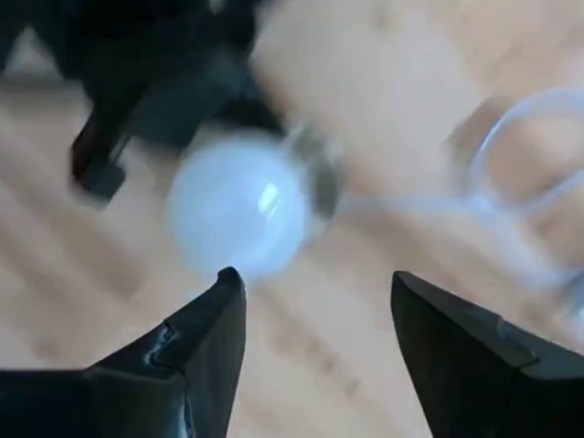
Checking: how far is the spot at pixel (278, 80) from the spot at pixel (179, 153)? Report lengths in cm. Around 14.7 centimeters, point to point.
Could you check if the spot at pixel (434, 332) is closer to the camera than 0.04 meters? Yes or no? no
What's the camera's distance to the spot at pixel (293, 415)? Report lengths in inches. 12.9 inches.
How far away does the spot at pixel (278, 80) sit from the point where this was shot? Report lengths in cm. Its depth is about 28.1 centimeters.
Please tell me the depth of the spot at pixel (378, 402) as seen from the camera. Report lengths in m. That's 0.320 meters.
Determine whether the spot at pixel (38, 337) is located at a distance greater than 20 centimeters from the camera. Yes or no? yes
